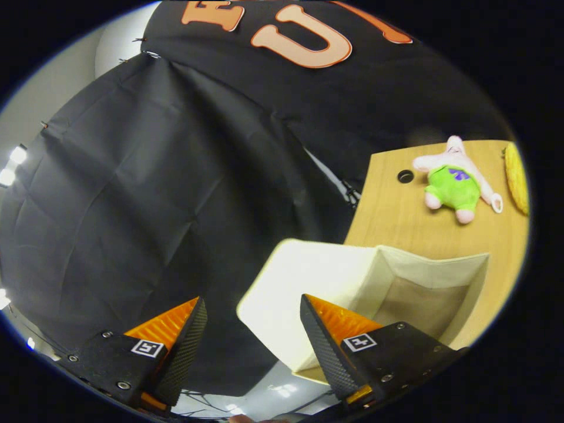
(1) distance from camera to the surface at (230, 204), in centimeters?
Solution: 73.3 cm.
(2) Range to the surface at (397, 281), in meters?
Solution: 0.342 m.
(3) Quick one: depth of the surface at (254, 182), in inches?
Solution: 32.0 in.
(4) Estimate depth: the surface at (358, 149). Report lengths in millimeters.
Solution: 826 mm.
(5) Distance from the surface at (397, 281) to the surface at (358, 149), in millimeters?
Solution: 705 mm.
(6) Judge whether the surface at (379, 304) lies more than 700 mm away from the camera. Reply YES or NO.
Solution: NO.
